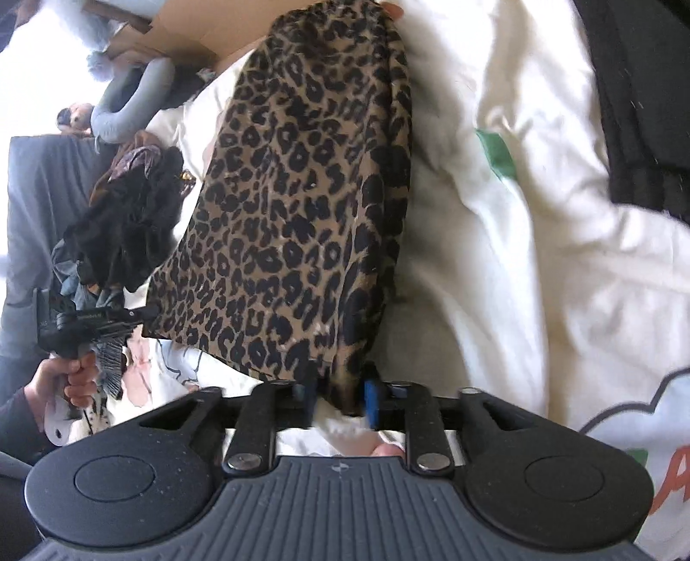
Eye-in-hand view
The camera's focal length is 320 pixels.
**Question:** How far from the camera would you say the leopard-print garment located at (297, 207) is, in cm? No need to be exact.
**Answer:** 24 cm

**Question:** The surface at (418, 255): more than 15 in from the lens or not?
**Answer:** No

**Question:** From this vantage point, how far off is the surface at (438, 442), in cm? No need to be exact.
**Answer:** 6 cm

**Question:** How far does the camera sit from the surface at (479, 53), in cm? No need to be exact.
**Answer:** 16 cm

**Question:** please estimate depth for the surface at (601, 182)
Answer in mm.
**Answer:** 112 mm

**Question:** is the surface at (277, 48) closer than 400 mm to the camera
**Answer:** Yes

